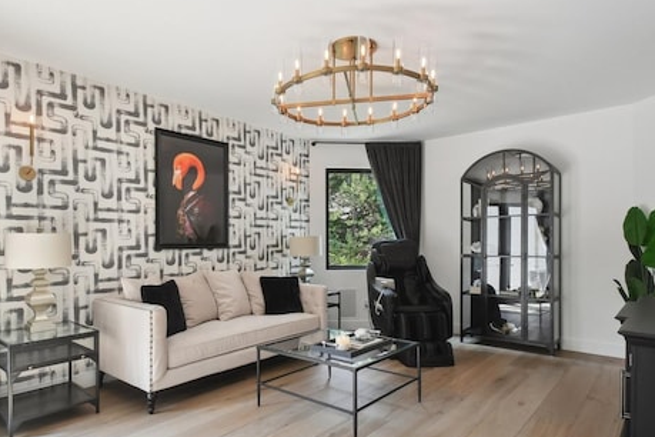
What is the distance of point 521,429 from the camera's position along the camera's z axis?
8.78ft

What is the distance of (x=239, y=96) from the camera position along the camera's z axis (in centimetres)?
385

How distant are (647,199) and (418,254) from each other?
215cm

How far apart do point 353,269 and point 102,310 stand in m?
3.13

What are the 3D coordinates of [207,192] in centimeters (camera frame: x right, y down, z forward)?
(-117, -25, 428)

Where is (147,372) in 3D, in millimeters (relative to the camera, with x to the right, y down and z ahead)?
(-1196, 1020, 2850)

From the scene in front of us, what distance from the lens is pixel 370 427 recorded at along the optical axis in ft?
8.74

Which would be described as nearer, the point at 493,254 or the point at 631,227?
the point at 631,227

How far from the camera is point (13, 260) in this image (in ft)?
8.67

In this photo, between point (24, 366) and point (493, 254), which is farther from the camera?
point (493, 254)

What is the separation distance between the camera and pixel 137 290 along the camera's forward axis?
3.39 metres

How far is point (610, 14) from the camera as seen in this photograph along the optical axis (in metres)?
2.54

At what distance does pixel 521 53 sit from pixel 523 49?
0.24ft

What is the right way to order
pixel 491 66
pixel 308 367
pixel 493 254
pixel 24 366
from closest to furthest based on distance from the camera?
1. pixel 24 366
2. pixel 491 66
3. pixel 308 367
4. pixel 493 254

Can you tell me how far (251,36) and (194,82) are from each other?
97cm

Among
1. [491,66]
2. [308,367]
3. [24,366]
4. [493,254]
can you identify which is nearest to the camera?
[24,366]

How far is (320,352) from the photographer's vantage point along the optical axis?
2.89 meters

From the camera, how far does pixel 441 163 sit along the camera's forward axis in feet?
18.0

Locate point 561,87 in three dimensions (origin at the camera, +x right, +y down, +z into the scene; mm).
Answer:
(1913, -1064, 3742)

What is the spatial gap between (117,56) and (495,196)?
3.75m

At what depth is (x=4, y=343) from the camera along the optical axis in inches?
99.0

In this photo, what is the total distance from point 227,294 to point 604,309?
3647 mm

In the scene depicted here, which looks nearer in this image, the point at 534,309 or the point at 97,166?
the point at 97,166
